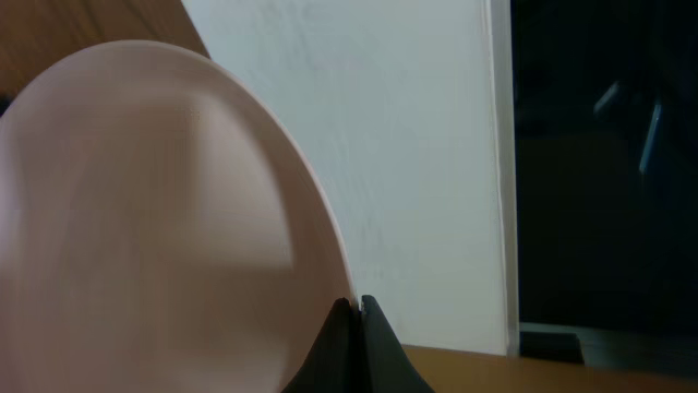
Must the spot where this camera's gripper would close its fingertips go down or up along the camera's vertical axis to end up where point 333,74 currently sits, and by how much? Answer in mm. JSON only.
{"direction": "up", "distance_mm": 184}

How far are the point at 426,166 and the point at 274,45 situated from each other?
0.256 m

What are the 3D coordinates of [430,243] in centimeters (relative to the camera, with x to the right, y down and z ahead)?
(14.2, 8.2, 59.7)

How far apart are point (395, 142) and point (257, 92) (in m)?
0.200

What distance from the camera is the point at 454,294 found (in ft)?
2.197

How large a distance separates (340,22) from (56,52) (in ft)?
0.902

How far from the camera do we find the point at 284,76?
45.9 cm

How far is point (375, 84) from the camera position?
17.12 inches

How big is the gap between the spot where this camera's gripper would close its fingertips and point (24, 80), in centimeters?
35.7

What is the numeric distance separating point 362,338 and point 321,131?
1.470 ft

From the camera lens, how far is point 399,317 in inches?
30.47

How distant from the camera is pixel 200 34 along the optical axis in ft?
1.479

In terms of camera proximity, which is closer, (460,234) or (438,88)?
(438,88)

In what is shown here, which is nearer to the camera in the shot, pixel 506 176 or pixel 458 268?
pixel 506 176

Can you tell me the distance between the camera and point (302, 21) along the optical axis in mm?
406

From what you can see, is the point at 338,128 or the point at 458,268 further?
the point at 458,268

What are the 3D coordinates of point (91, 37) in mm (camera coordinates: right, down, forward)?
(-249, -154, 343)

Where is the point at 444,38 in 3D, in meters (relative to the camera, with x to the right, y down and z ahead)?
(0.107, -0.170, 0.382)

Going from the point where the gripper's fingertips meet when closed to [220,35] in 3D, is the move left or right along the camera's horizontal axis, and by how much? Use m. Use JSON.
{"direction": "left", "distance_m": 0.157}

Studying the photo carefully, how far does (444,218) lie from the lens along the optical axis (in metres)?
0.552

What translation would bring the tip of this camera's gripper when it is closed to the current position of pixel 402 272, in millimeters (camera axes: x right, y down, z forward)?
(107, 110, 570)

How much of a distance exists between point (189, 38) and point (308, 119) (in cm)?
18.3

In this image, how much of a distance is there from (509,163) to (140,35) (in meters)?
0.479

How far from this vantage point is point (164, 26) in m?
0.420

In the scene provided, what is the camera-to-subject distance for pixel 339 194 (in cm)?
57.4
